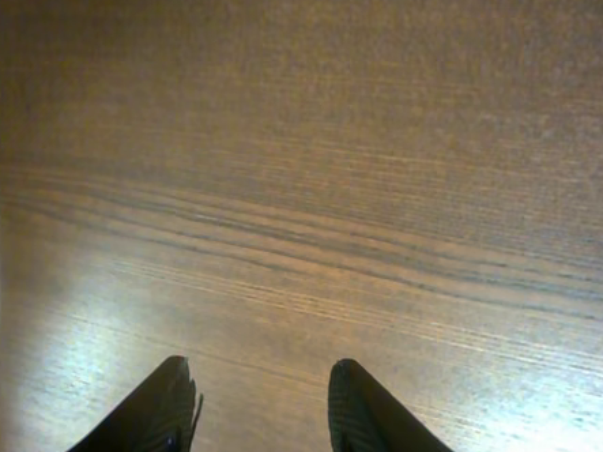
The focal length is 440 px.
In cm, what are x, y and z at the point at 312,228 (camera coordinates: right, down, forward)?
(0.6, 0.1, 25.7)

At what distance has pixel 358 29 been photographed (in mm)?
234

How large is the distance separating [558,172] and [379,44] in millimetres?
109

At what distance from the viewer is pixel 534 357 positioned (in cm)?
24.2

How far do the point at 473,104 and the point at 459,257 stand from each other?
0.260 ft

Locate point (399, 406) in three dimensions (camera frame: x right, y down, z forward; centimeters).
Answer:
(1.5, 2.9, 7.2)

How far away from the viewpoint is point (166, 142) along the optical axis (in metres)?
0.27

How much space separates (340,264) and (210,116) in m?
0.12

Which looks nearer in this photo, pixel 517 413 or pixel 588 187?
pixel 588 187

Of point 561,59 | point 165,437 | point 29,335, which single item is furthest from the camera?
point 29,335

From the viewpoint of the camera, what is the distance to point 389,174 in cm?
24.3

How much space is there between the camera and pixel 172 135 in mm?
267

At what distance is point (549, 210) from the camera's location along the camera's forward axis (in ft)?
0.75

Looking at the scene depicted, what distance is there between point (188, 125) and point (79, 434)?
0.818ft

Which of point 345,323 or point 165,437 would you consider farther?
point 345,323

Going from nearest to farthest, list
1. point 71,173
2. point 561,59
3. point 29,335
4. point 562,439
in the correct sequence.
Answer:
point 561,59 < point 562,439 < point 71,173 < point 29,335

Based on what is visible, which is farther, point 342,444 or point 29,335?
point 29,335

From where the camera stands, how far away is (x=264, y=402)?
28.2 centimetres

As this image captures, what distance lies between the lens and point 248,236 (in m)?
0.27

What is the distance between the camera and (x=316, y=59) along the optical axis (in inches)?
9.50

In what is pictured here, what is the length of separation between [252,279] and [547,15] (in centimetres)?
20.4

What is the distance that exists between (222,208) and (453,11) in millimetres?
162

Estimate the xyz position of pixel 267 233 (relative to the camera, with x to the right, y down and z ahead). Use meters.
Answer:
(-0.021, 0.004, 0.263)
